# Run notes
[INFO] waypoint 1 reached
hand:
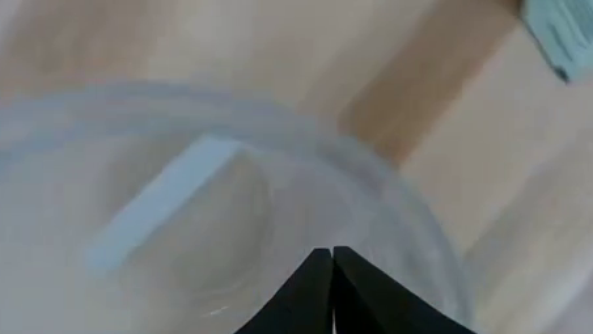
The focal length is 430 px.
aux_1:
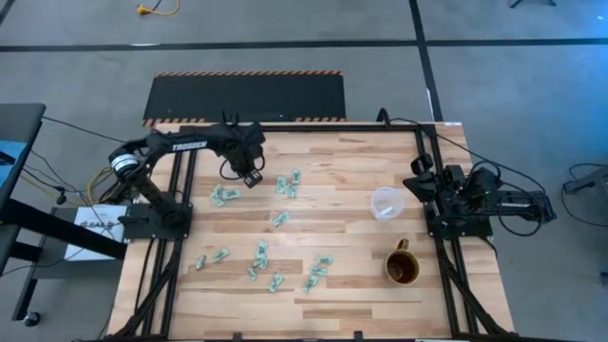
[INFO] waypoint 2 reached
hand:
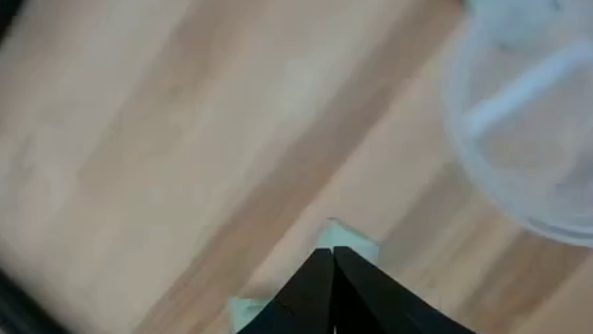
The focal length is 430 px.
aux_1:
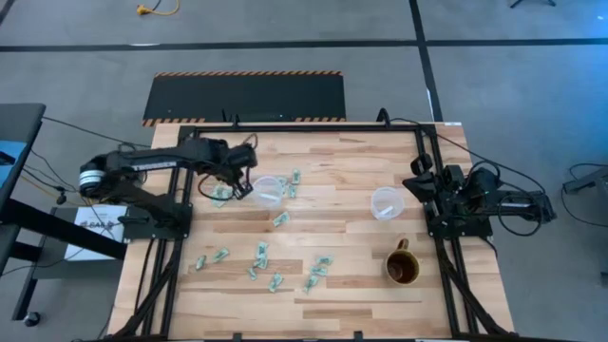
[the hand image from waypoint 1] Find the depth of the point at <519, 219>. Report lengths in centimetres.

Around 16 centimeters

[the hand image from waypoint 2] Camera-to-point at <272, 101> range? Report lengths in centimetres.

Around 25 centimeters

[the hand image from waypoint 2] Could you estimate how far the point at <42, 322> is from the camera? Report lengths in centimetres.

Around 28 centimeters

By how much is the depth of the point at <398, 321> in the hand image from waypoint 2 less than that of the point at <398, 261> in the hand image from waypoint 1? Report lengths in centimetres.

10 centimeters

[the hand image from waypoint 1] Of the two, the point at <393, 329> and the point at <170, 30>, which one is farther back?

The point at <170, 30>

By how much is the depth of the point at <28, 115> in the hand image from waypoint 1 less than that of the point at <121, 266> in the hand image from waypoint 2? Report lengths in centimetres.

13 centimeters

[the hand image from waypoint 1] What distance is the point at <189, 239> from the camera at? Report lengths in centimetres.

Around 15 centimeters

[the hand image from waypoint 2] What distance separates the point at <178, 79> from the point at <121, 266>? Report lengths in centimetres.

Around 13 centimeters

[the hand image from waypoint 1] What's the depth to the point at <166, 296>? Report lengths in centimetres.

Around 16 centimeters

